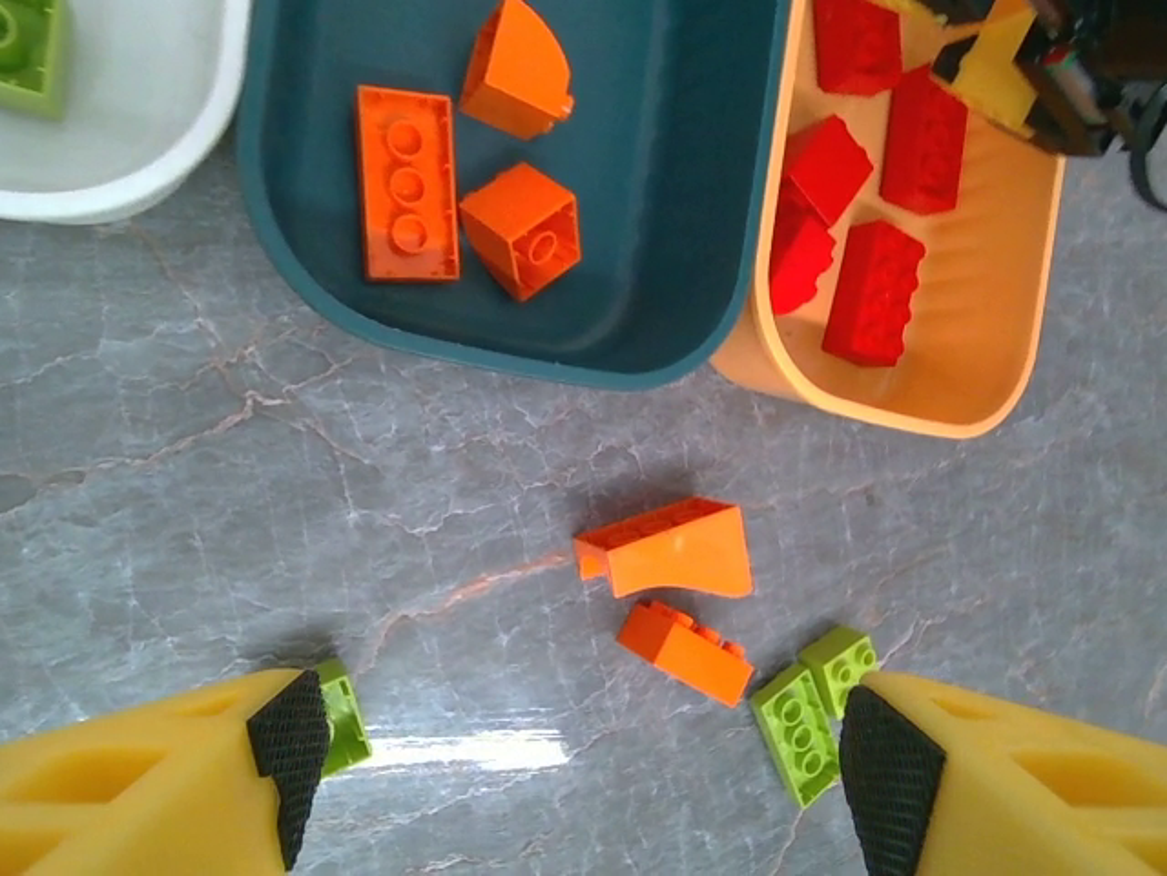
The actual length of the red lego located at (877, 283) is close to 3in.
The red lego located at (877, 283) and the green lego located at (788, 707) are 8in apart.
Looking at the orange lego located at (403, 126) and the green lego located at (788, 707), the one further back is the green lego.
